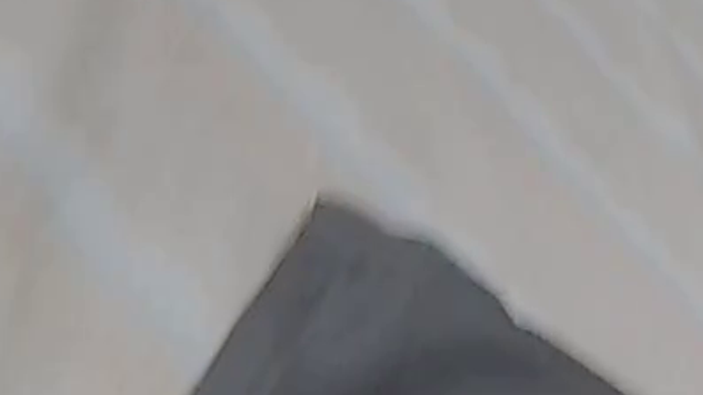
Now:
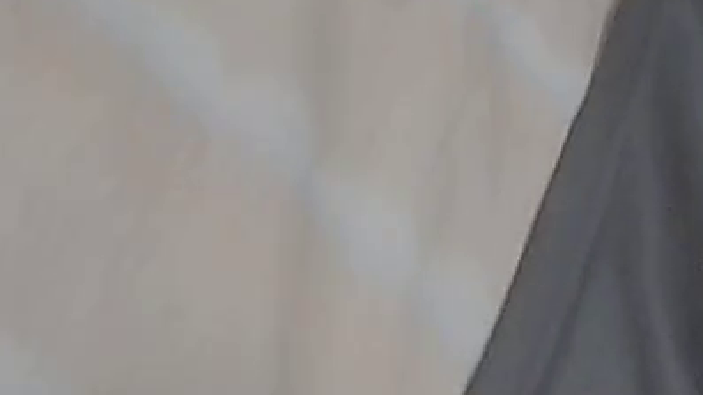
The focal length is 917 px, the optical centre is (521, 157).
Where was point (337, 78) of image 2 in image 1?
out of view
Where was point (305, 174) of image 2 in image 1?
out of view
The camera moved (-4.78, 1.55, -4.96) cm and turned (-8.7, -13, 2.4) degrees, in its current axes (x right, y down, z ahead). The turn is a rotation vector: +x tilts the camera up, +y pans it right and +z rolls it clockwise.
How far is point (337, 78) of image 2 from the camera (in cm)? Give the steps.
Match in image 1: out of view, so can't triangulate
Estimated depth ≈ 20.4 cm
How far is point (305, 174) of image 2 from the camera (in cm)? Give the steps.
Match in image 1: out of view, so can't triangulate
Estimated depth ≈ 18.8 cm
